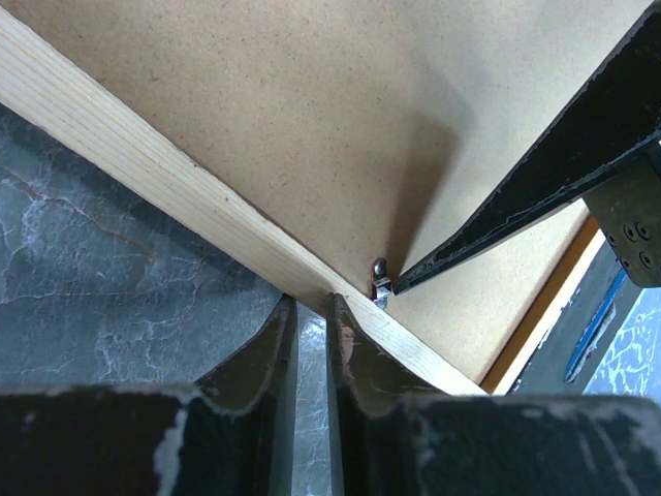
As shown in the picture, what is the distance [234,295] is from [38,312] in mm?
57

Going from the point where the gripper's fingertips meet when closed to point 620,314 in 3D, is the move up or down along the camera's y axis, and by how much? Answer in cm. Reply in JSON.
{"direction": "down", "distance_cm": 3.5}

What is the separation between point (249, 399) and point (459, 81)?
14.0 centimetres

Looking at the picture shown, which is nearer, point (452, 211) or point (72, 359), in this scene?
point (72, 359)

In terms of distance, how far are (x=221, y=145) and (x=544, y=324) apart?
21.5cm

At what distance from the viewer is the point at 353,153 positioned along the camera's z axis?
0.147 m

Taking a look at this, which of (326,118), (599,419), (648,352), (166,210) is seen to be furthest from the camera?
(648,352)

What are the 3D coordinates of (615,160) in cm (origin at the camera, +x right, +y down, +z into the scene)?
(6.7, -2.1, 10.7)

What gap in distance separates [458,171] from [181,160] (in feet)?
0.375

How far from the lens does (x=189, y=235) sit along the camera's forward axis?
134 mm

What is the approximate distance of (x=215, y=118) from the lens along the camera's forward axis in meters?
0.116

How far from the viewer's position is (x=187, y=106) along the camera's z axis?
0.111 meters

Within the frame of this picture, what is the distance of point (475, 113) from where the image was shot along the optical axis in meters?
0.175

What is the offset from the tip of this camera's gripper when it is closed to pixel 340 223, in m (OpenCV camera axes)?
(0.010, -0.027, 0.004)

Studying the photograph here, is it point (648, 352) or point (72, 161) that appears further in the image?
point (648, 352)

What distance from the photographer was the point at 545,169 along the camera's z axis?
122 millimetres

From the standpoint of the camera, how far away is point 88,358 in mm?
127

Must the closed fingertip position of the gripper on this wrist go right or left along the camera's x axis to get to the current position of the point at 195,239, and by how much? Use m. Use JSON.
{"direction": "left", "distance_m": 0.034}

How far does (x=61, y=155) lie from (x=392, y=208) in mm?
107

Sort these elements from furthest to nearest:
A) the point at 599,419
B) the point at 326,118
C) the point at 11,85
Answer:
the point at 326,118
the point at 11,85
the point at 599,419

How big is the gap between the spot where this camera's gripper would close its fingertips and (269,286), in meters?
0.018

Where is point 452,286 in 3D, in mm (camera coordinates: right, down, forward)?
(55, 18, 205)

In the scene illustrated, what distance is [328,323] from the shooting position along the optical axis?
0.390 ft

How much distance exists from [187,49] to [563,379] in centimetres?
35.3

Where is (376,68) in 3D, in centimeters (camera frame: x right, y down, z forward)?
(1.4, -5.6, 14.1)

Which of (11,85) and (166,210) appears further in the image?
(166,210)

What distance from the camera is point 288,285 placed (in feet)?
0.449
